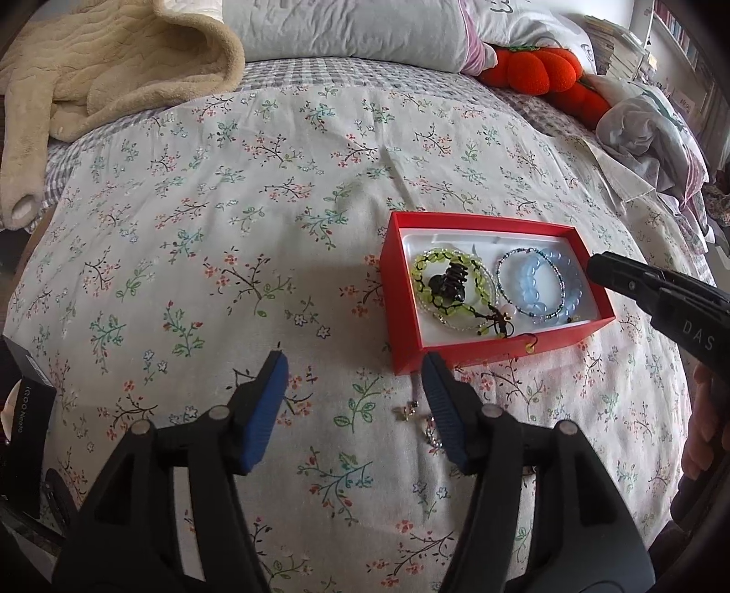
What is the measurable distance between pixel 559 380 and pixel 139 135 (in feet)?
1.934

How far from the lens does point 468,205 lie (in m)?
0.260

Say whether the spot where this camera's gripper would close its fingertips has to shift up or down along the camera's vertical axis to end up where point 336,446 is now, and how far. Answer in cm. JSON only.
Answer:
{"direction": "down", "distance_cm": 6.3}

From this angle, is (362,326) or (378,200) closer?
(362,326)

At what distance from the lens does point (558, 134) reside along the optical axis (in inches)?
16.03

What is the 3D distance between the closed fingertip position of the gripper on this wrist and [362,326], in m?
0.067

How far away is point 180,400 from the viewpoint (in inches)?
5.91

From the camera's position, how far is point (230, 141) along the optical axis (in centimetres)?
30.9

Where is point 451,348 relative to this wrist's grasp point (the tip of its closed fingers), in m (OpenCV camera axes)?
(0.050, -0.004, 0.001)

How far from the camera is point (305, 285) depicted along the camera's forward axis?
0.665ft

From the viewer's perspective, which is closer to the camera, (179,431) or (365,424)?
(179,431)

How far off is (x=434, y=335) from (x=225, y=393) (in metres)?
0.134

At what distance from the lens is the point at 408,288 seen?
14.5cm

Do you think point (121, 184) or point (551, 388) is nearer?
point (551, 388)

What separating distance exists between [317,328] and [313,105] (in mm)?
294

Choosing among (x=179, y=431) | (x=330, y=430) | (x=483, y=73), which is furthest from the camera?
(x=483, y=73)

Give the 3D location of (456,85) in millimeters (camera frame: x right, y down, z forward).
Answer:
(216, -422, 444)

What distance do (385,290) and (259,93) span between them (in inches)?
12.83

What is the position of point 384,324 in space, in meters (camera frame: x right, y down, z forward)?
(0.023, 0.026, 0.198)

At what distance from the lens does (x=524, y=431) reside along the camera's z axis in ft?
0.212

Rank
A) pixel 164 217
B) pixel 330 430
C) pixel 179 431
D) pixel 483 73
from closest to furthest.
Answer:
pixel 179 431, pixel 330 430, pixel 164 217, pixel 483 73

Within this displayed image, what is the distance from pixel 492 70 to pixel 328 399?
82.4 cm

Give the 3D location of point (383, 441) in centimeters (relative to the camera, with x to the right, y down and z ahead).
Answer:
(2.0, 9.7, 15.8)

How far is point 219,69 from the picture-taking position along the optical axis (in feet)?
1.002

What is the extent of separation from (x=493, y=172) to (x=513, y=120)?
155mm

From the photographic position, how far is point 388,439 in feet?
0.522

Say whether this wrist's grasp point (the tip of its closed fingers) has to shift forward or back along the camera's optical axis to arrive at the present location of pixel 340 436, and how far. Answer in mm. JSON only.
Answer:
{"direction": "forward", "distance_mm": 26}
